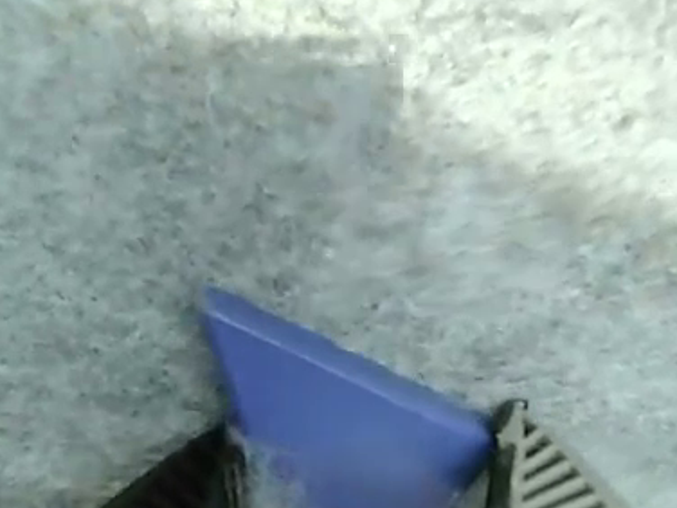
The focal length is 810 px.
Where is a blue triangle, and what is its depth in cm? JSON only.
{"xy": [380, 453], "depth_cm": 11.3}
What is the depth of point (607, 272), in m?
0.11
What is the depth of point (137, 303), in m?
0.11
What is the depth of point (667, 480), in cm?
12.4
